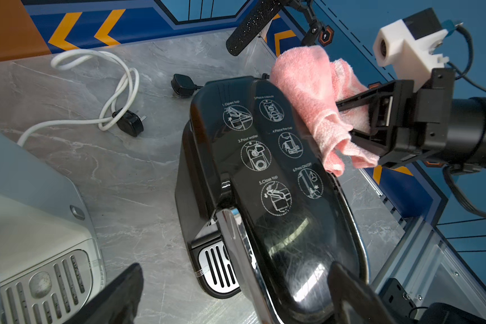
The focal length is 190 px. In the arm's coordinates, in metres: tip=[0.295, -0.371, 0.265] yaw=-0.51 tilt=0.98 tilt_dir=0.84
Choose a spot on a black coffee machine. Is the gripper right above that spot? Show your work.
Black coffee machine: pixel (268, 225)
Spot straight below the gripper: (189, 270)
Offset right in the image ~ 0.023 m
Offset up in the image ~ 0.024 m
Image right, in the arm's axes = (cos(yaw), sin(yaw)) = (cos(-0.51), sin(-0.51)) = (0.873, -0.488)
Image up, in the arm's axes = (-sin(yaw), cos(yaw)) = (0.488, 0.873)
Move = offset right * image right + offset up * image up = 0.023 * (0.873, -0.488) + 0.024 * (0.488, 0.873) = (0.032, 0.010) m
Goal = tip + move = (0.295, -0.371) + (0.032, 0.010) = (0.327, -0.361) m
Length of the move = sqrt(0.032**2 + 0.010**2) = 0.034 m
Lined up (within 0.02 m)? 0.034 >= 0.02, so no
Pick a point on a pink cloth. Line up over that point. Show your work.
Pink cloth: pixel (315, 82)
Spot straight below the gripper: (189, 270)
Offset right in the image ~ 0.086 m
Offset up in the image ~ 0.162 m
Image right, in the arm's axes = (cos(yaw), sin(yaw)) = (cos(-0.51), sin(-0.51)) = (0.873, -0.488)
Image up, in the arm's axes = (-sin(yaw), cos(yaw)) = (0.488, 0.873)
Move = offset right * image right + offset up * image up = 0.086 * (0.873, -0.488) + 0.162 * (0.488, 0.873) = (0.154, 0.099) m
Goal = tip + move = (0.295, -0.371) + (0.154, 0.099) = (0.449, -0.272) m
Length of the move = sqrt(0.154**2 + 0.099**2) = 0.183 m
Lined up before the move (within 0.02 m)? 0.183 >= 0.02, so no
